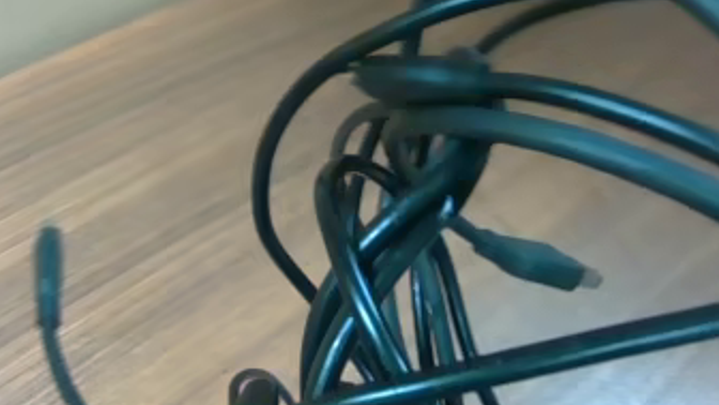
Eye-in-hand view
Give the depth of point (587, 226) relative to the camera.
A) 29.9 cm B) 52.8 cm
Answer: B)
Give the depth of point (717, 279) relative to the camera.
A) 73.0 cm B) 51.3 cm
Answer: B)
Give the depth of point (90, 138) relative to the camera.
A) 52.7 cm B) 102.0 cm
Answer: A)
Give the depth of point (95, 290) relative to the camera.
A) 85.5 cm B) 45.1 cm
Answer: B)
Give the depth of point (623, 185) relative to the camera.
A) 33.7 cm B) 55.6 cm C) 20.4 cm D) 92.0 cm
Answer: B)
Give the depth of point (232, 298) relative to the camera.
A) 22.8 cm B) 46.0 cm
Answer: B)
